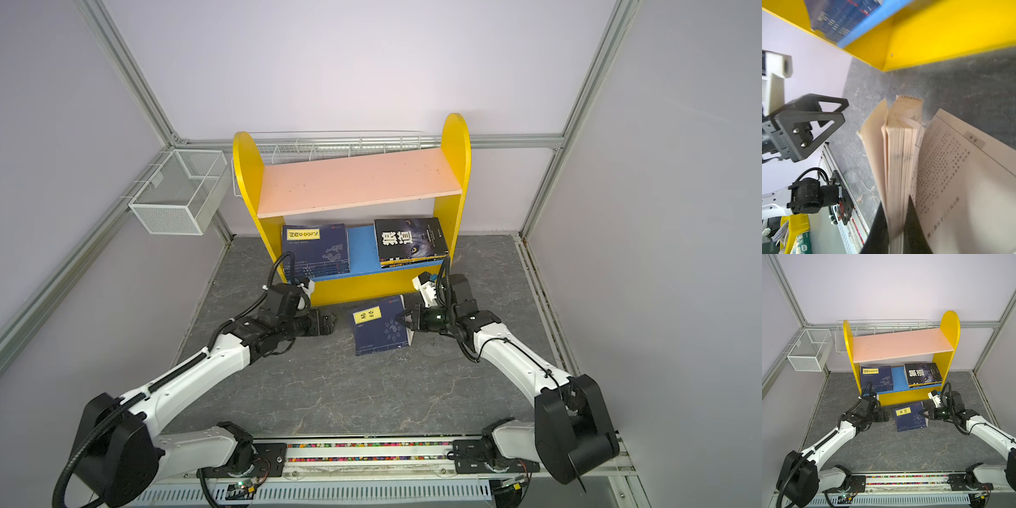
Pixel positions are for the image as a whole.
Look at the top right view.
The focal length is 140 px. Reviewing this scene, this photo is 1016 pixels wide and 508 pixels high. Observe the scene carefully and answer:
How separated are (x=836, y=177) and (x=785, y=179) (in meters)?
0.347

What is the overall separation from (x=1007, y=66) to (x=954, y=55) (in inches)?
3.35

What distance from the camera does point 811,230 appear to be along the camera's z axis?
2.348 ft

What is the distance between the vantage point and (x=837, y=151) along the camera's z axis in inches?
24.47

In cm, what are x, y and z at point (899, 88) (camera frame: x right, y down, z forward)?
(2.6, -9.2, 35.7)

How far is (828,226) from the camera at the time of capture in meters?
0.566

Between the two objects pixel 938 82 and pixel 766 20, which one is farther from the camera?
pixel 766 20

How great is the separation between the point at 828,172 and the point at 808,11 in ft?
1.857

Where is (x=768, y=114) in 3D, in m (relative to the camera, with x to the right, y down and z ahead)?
(-0.172, -0.017, 0.211)

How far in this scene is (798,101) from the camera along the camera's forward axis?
0.253m

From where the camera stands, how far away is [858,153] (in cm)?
47.6

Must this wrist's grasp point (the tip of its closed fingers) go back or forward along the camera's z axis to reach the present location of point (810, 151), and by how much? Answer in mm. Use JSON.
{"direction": "forward", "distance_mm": 120}

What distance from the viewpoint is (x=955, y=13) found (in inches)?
9.70

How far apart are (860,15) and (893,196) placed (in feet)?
0.787

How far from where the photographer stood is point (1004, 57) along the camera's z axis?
0.189 meters

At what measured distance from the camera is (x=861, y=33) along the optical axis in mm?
248

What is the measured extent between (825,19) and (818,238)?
2.425 ft

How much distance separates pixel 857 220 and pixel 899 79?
392 mm

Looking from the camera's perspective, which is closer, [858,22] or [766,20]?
[858,22]

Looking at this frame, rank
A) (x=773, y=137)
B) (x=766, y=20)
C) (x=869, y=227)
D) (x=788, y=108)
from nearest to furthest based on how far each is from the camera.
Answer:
1. (x=773, y=137)
2. (x=788, y=108)
3. (x=869, y=227)
4. (x=766, y=20)

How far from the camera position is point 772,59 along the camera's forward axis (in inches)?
7.89

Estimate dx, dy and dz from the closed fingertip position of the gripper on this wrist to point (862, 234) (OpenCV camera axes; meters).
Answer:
(-0.072, 0.222, 0.298)

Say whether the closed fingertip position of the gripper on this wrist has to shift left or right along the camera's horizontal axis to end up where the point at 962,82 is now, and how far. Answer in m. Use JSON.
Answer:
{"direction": "right", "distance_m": 0.120}

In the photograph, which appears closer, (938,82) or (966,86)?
(966,86)

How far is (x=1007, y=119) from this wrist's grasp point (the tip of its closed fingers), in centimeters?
18.1

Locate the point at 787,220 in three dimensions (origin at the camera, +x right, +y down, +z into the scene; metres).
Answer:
(-0.519, 0.452, 0.771)

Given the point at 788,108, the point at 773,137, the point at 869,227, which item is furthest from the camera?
the point at 869,227
